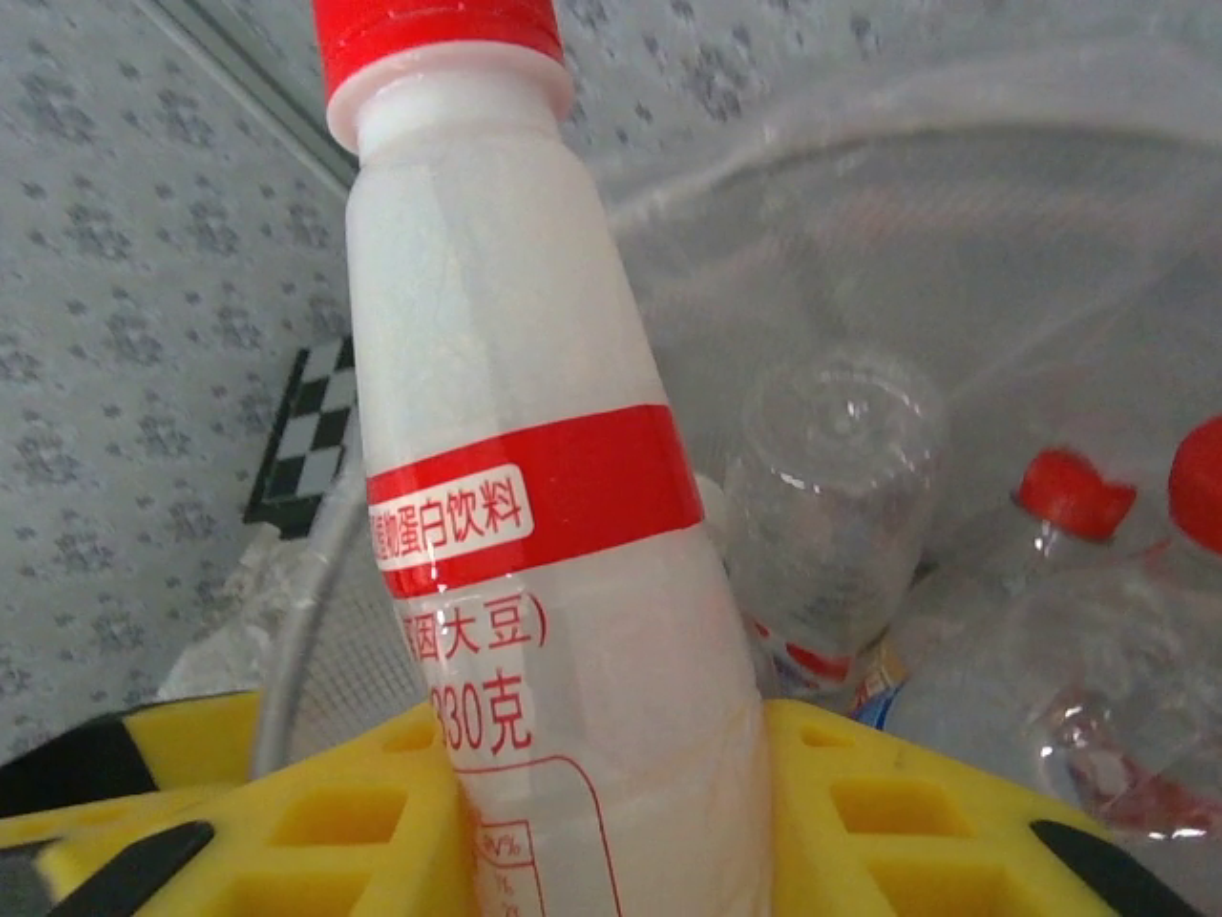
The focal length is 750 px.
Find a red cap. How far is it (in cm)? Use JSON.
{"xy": [1194, 488], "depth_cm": 15.2}
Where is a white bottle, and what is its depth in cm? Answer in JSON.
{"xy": [548, 562], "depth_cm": 7.2}
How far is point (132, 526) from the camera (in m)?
0.65
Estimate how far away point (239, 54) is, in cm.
59.6
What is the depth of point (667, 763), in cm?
7.1
